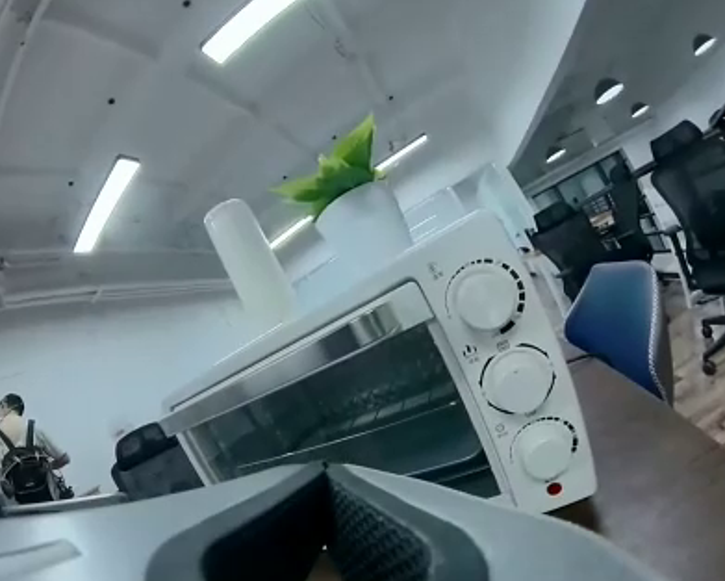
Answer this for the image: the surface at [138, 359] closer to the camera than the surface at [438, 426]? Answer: no
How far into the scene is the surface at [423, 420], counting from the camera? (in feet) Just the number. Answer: 0.8
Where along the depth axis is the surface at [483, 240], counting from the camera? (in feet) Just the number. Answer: 0.6
